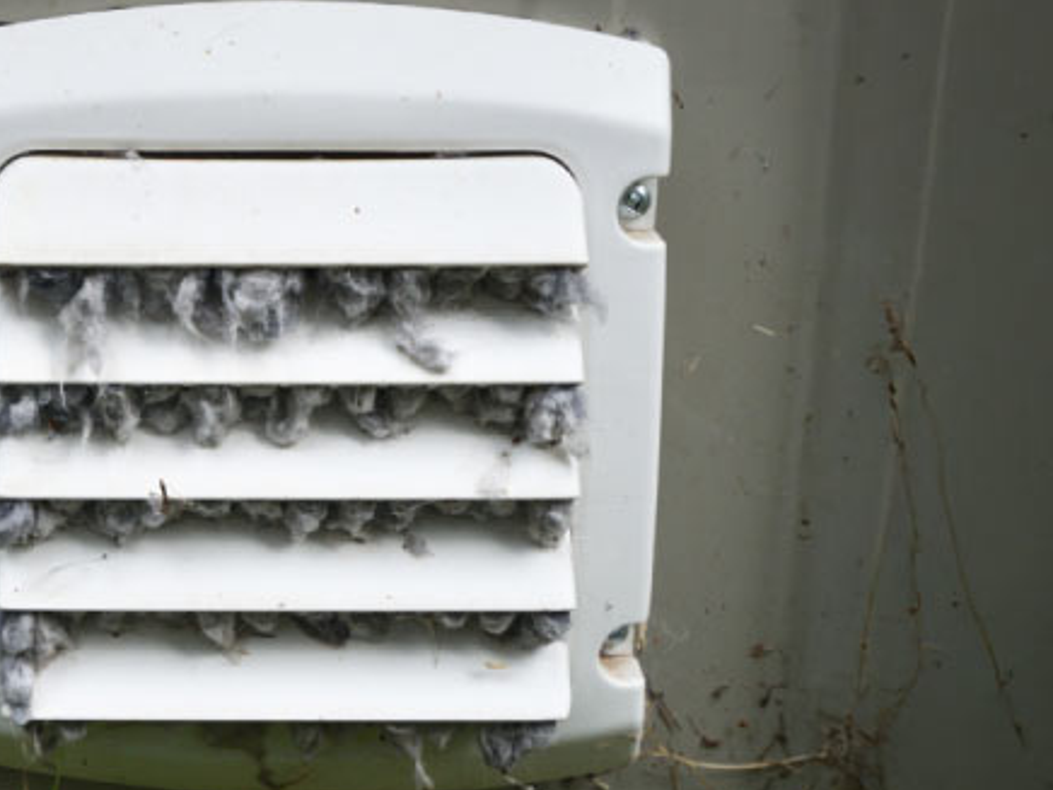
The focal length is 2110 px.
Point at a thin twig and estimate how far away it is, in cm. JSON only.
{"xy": [742, 764], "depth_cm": 56.4}
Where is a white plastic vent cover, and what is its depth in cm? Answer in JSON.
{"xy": [300, 206], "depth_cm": 46.3}
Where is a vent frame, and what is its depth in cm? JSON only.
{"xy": [283, 112], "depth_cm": 47.8}
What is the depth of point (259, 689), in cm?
48.3
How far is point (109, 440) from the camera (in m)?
0.472
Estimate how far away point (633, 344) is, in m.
0.494
